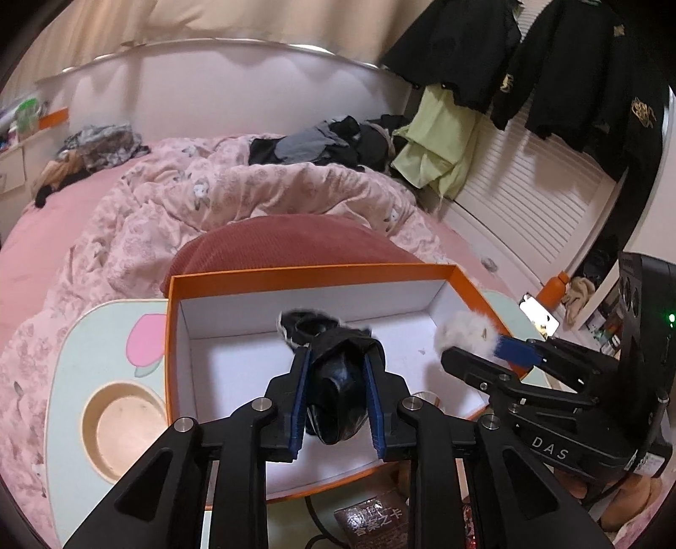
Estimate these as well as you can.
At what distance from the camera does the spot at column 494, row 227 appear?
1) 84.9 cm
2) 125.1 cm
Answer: 1
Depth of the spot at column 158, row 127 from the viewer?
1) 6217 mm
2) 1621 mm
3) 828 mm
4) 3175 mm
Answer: 3
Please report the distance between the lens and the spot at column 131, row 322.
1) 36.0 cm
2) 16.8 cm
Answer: 2
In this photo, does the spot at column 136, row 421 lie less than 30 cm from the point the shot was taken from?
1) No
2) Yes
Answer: 2
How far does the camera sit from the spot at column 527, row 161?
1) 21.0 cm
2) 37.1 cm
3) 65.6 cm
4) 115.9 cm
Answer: 3
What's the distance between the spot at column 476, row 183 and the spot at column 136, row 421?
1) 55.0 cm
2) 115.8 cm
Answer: 2
